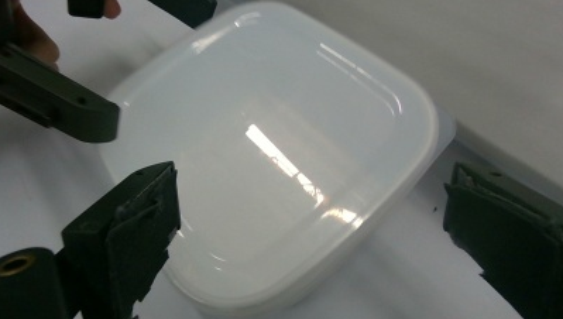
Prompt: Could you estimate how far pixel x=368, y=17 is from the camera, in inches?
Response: around 8.2 in

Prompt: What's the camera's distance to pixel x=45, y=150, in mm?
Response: around 221 mm

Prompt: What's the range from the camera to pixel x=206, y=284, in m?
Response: around 0.156 m

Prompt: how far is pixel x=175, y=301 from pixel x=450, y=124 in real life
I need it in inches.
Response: around 6.8 in

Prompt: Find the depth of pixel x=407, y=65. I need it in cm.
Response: around 18.4 cm

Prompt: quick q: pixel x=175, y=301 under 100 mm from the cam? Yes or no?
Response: no

